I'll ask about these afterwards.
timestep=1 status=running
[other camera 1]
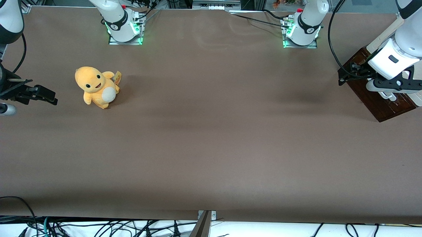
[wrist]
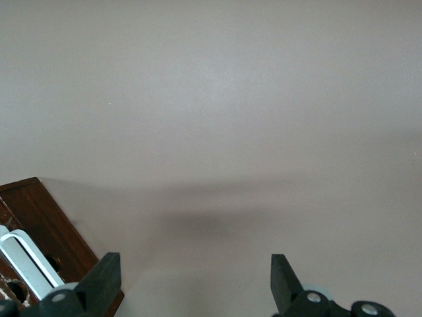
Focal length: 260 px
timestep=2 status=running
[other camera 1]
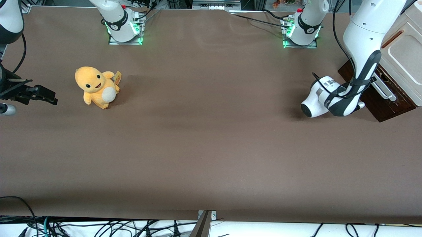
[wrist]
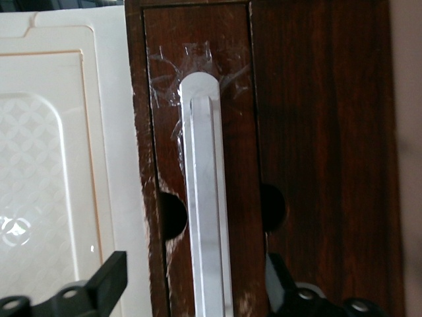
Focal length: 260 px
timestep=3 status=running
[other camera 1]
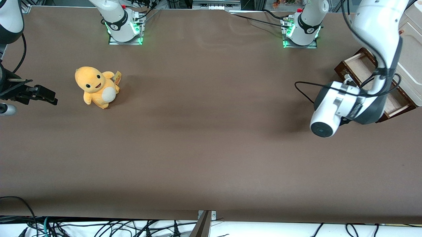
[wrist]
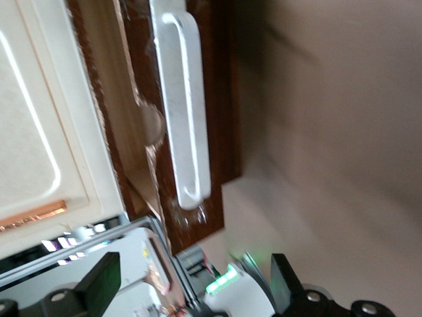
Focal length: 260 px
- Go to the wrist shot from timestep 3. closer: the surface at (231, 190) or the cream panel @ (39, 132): cream panel @ (39, 132)
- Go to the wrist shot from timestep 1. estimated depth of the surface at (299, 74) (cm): 54.8
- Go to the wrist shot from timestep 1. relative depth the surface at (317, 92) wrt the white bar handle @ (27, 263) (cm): 12.0
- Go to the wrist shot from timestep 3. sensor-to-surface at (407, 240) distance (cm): 25.0
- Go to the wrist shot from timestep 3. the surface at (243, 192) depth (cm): 49.4
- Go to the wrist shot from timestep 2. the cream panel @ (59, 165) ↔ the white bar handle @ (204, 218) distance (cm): 12.7
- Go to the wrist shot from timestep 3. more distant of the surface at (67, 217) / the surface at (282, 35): surface at (67, 217)
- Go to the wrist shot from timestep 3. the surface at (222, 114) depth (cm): 41.4
